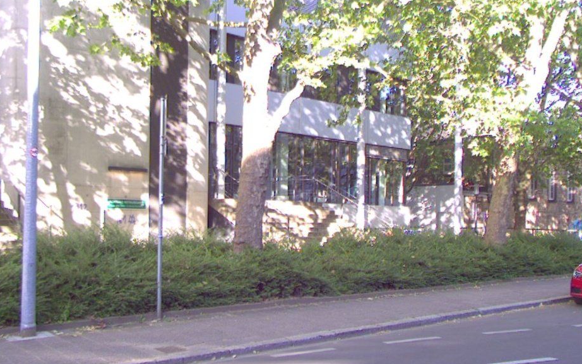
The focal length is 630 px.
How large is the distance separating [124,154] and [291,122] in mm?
12436

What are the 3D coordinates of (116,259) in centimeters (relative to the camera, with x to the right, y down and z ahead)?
(-275, 117, 965)

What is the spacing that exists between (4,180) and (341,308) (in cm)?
1019

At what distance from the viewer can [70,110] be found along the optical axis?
16.7 metres

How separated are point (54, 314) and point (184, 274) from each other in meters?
2.35

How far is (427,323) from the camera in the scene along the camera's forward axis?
33.8 ft

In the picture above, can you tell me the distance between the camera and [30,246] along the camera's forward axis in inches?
338

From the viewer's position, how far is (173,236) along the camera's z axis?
11758mm

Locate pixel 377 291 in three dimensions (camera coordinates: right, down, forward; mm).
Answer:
(1730, 2137, 12765)

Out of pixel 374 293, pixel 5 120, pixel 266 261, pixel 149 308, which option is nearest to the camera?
pixel 149 308

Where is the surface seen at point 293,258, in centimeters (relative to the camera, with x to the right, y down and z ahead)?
(4, 141, 1188)

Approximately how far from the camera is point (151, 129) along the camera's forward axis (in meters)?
18.5

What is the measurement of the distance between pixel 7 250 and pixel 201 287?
9.99ft

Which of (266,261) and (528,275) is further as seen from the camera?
(528,275)

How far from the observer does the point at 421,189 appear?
149ft

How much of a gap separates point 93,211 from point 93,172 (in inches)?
40.4

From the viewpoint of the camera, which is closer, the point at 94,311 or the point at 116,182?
the point at 94,311

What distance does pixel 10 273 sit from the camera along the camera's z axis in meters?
8.26

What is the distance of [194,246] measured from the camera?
1148 cm

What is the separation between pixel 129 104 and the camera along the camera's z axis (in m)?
18.0

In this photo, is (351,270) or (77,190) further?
(77,190)

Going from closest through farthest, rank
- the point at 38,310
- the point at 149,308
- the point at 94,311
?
the point at 38,310
the point at 94,311
the point at 149,308

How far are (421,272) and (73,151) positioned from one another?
958cm
